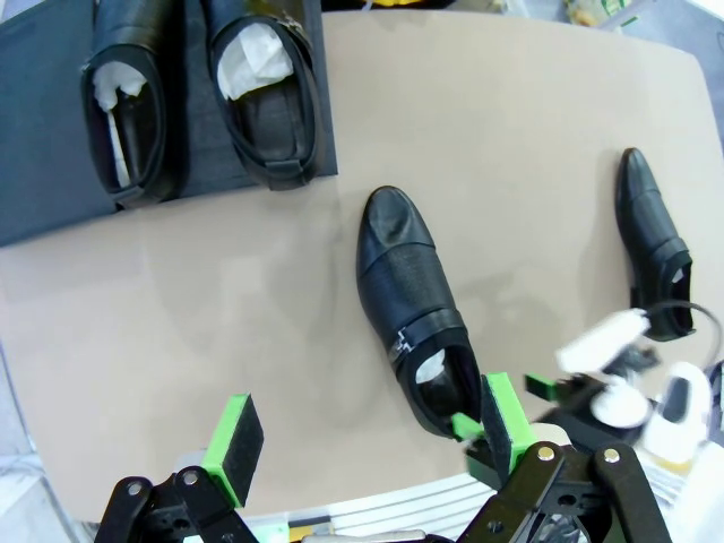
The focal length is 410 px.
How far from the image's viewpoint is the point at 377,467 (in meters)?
0.472

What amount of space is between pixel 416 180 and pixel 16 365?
564 millimetres

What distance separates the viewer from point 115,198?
270 mm

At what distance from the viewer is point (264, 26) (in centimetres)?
24.3

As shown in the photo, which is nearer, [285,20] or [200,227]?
[285,20]

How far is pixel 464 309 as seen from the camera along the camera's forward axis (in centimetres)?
47.5

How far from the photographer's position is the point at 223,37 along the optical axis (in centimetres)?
24.1

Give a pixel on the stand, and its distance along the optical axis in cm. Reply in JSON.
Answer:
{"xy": [45, 170], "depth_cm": 31.6}

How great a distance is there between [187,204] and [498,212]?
0.358m

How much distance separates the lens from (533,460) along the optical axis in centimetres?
8.9

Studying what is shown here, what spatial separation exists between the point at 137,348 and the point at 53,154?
0.235m

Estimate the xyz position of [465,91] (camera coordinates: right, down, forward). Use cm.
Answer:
(12.1, -22.7, 45.6)

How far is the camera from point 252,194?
426mm

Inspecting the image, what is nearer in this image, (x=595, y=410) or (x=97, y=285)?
(x=595, y=410)

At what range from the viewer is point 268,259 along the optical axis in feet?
1.424

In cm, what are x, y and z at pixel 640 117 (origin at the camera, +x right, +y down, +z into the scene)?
(42.7, -25.0, 50.4)

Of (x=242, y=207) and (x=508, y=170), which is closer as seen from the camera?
(x=242, y=207)

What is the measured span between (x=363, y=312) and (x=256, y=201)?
16.9 cm
